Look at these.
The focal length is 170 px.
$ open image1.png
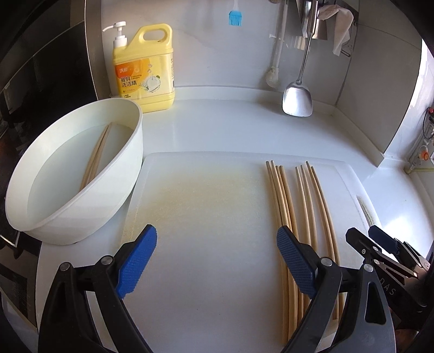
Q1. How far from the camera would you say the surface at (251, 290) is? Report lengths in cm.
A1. roughly 13.2 cm

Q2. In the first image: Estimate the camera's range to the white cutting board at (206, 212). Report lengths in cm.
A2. roughly 18.7 cm

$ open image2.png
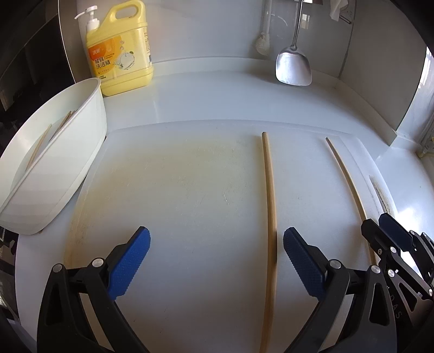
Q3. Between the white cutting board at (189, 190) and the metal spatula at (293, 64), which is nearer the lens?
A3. the white cutting board

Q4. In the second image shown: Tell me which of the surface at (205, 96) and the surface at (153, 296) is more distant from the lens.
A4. the surface at (205, 96)

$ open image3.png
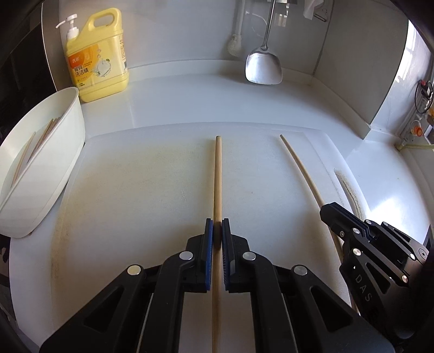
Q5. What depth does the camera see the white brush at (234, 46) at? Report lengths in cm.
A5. roughly 31.0 cm

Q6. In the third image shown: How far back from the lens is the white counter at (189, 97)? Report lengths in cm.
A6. roughly 27.6 cm

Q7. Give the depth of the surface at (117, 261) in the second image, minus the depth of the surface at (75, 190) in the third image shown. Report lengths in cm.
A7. -7.8 cm

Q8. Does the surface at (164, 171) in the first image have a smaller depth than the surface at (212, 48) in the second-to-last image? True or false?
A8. true

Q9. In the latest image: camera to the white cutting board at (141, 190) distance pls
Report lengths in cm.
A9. roughly 15.1 cm

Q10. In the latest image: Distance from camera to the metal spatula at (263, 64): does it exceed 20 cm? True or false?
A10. true

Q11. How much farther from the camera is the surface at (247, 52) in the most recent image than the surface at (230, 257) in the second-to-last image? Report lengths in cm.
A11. 22.4 cm

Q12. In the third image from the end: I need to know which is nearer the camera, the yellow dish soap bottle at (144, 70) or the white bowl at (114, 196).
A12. the white bowl

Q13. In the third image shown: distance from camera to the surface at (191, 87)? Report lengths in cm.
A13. roughly 30.5 cm

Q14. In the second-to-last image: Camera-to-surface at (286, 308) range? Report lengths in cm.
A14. roughly 8.2 cm

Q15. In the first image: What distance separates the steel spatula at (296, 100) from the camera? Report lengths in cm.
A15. roughly 36.0 cm

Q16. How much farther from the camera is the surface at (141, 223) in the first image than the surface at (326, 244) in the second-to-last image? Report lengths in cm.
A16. 6.3 cm

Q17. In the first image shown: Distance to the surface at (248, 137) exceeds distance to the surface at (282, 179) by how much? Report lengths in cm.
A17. roughly 8.1 cm

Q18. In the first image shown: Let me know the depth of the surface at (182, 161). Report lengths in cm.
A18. roughly 23.9 cm

